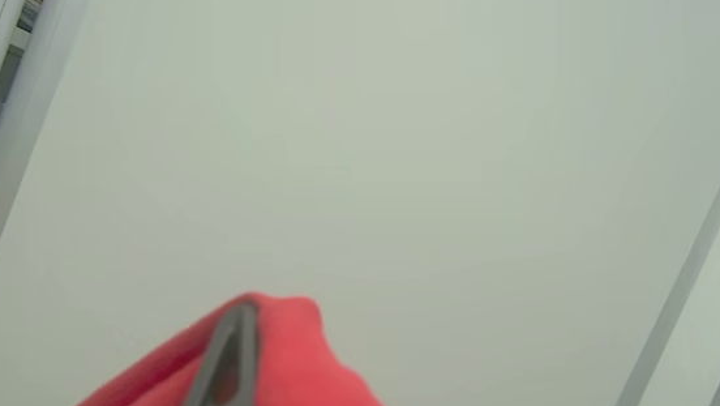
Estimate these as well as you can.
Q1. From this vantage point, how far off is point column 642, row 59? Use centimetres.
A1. 100.6cm, roughly.

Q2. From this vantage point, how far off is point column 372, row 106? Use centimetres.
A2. 74.6cm, roughly.

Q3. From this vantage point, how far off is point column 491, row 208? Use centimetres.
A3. 88.9cm, roughly.

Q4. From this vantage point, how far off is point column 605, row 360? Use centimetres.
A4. 112.8cm, roughly.

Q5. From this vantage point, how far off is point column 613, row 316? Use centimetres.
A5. 111.1cm, roughly.

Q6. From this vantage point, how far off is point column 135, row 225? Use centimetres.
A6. 60.6cm, roughly.

